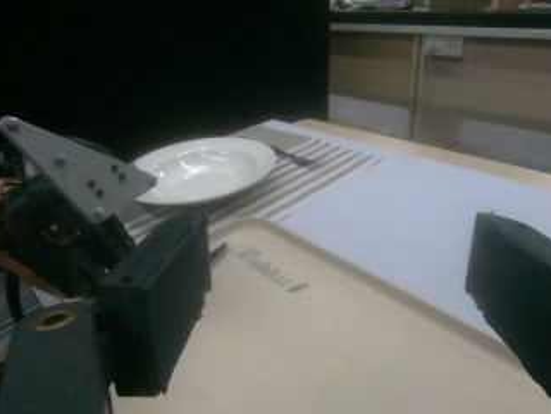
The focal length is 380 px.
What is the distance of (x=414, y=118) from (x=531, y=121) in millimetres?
379

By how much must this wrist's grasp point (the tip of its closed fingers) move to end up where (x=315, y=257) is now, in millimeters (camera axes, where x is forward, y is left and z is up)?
(256, -23, -44)

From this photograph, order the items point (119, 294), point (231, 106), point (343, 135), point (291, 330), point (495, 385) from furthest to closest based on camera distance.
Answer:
point (231, 106) → point (343, 135) → point (291, 330) → point (495, 385) → point (119, 294)

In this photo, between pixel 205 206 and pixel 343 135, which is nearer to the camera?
pixel 205 206

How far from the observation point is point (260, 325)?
30.5cm

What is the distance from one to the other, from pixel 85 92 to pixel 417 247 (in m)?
0.608

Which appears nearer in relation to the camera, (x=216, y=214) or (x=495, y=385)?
(x=495, y=385)

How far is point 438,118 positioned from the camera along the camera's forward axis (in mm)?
1268

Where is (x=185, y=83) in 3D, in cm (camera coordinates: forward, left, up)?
(79.1, 18.6, 25.5)

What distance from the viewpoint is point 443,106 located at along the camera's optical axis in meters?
1.239

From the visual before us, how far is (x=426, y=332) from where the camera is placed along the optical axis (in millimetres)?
278

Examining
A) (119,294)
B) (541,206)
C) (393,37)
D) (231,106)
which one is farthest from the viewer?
(393,37)

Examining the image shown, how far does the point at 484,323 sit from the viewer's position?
0.939ft

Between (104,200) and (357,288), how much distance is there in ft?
0.698

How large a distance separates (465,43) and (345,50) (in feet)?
1.494

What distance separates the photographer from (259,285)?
1.132 ft

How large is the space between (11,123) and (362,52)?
1368 millimetres

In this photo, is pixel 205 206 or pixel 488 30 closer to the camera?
pixel 205 206

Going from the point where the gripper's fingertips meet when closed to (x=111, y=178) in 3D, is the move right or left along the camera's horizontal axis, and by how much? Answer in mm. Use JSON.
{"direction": "left", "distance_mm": 118}

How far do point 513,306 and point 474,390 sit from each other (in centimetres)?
19.9

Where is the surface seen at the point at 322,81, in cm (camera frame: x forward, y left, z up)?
(110.3, -14.2, 37.1)

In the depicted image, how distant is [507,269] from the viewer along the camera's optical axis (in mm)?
81

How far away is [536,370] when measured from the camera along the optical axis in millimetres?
73

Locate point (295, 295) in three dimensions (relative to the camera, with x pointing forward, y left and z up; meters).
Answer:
(0.329, -0.018, -0.078)

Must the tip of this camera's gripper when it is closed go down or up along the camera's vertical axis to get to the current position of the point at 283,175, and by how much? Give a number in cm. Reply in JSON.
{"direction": "up", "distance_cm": 5.3}

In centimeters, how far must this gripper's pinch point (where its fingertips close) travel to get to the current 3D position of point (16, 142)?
18.4

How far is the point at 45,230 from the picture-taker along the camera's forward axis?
25.3 cm
